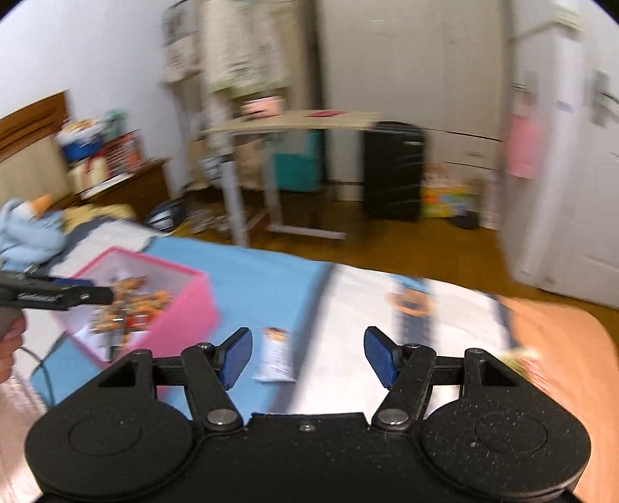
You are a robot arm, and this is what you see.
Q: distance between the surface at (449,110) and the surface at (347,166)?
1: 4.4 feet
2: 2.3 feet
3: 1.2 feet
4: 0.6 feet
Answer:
2: 2.3 feet
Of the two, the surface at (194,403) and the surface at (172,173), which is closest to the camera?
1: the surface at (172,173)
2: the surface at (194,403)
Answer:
2: the surface at (194,403)
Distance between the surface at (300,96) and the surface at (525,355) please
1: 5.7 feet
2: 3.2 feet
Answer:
1: 5.7 feet
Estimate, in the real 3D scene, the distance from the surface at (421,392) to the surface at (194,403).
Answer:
0.2 feet
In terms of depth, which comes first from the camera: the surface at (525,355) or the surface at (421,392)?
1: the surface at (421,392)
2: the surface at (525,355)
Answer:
1: the surface at (421,392)
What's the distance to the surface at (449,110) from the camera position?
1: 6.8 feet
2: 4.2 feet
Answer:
2: 4.2 feet
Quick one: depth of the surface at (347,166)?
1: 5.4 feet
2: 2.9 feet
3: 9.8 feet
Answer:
1: 5.4 feet
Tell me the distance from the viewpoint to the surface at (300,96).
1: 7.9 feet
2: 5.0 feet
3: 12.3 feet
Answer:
2: 5.0 feet
